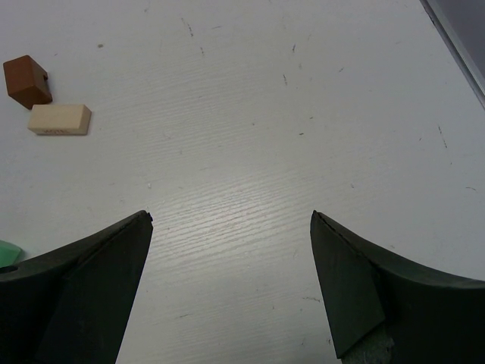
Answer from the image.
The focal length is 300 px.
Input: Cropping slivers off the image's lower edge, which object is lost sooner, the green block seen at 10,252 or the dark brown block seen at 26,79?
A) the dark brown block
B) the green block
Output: B
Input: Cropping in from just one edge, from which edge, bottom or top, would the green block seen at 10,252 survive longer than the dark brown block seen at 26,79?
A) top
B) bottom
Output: A
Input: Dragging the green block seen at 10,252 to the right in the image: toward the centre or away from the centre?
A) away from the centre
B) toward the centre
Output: B
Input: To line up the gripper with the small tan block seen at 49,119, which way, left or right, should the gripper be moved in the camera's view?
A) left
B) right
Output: A
